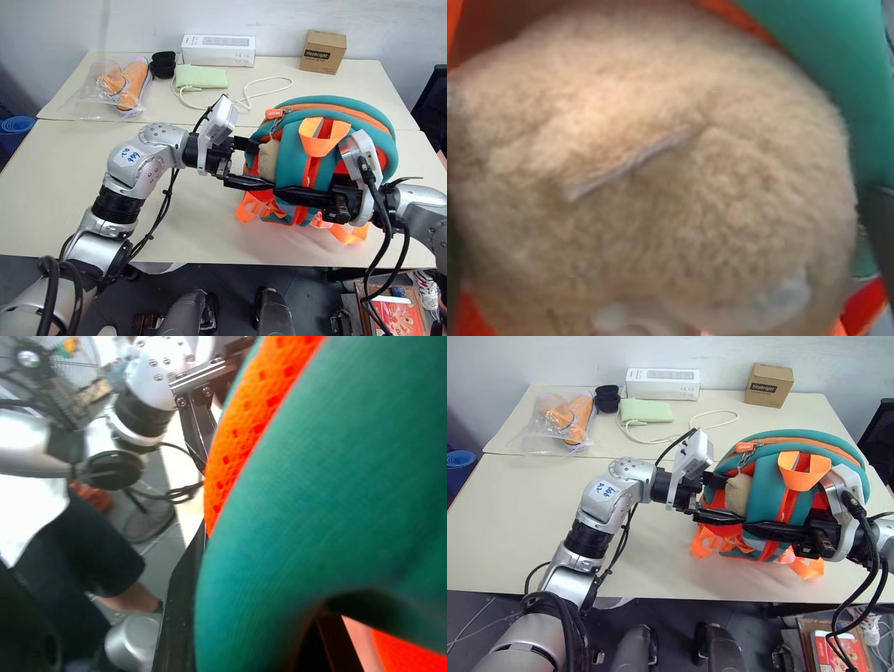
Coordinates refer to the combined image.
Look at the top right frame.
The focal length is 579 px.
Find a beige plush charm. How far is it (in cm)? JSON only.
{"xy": [643, 205], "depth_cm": 7.1}
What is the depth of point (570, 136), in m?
0.069
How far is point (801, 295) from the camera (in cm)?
7.7
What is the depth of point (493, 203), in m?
0.074
